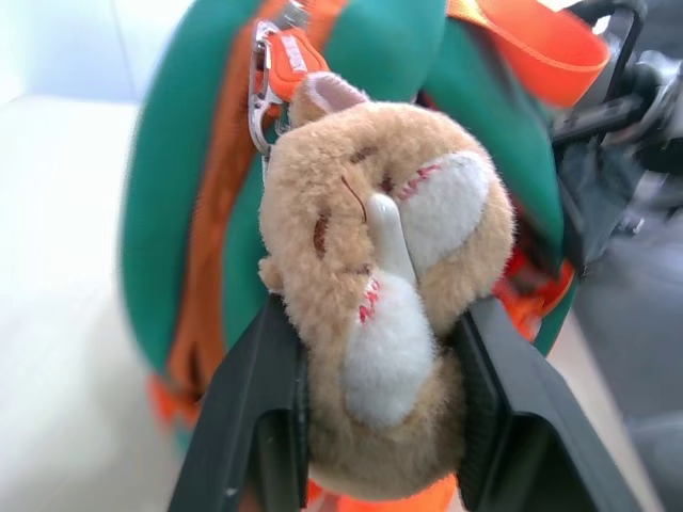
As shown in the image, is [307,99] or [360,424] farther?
[307,99]

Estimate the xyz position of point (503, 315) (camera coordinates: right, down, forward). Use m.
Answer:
(0.028, 0.010, 0.074)

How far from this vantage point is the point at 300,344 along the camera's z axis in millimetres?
67

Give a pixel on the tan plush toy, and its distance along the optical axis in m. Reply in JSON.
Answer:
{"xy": [378, 267], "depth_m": 0.073}

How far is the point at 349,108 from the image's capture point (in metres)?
0.089

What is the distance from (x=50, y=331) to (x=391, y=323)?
0.361m

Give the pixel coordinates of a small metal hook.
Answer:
(260, 90)

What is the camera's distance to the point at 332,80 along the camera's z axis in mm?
93

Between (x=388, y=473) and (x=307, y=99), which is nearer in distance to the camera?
(x=388, y=473)

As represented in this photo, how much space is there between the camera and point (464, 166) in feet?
0.251

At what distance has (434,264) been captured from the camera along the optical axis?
0.245ft

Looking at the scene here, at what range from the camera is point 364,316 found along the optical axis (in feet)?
0.223

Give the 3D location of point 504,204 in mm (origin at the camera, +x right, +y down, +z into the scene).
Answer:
(31, -10, 80)

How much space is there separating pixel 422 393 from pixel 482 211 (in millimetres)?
34

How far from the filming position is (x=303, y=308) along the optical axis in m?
0.069

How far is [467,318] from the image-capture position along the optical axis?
0.236 feet

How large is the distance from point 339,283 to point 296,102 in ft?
0.156
